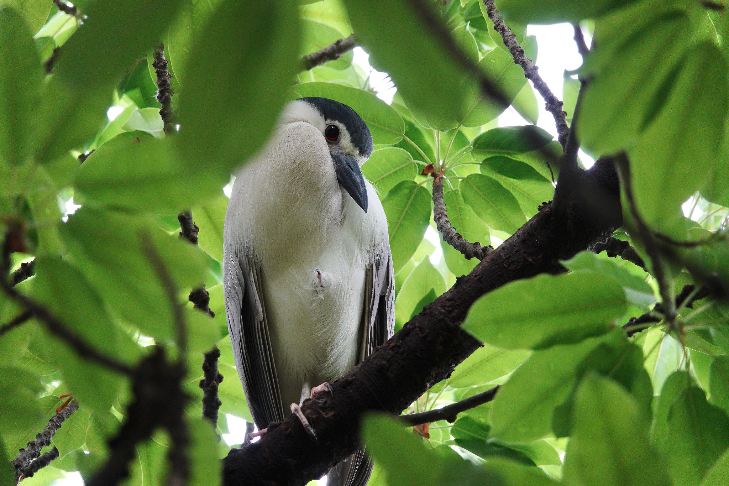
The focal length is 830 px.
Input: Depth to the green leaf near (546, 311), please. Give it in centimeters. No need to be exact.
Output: 66 cm.
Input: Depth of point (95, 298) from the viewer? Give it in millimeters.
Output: 613 mm.
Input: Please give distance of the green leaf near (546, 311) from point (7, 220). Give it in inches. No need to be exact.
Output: 17 in.
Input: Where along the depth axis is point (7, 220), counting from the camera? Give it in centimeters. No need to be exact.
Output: 64 cm.
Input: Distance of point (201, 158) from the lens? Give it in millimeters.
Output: 514 mm.
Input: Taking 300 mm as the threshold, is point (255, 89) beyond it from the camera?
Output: Yes.
